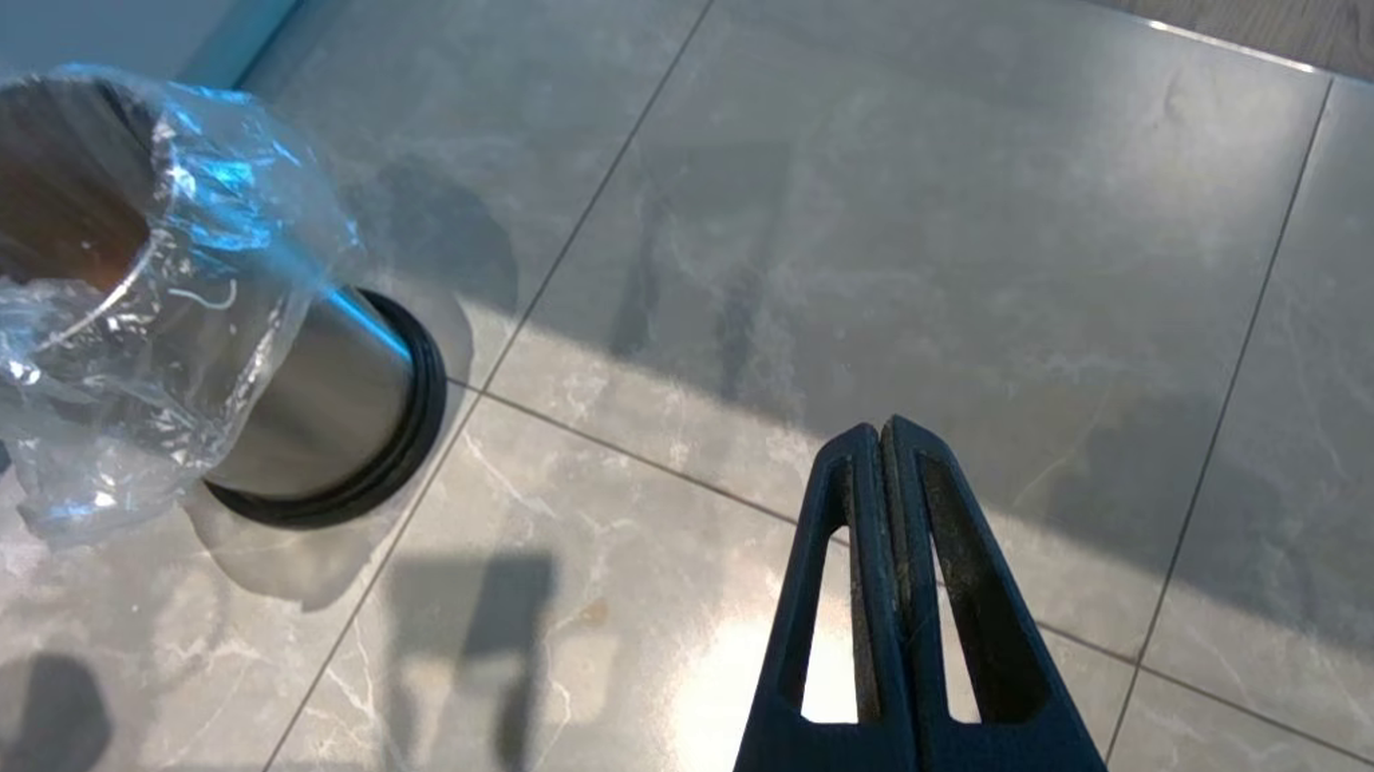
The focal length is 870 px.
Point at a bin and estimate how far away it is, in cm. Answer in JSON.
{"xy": [154, 295], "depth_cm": 46.1}
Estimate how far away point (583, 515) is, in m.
0.702
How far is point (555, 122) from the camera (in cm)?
80.8
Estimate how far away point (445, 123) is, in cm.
81.5
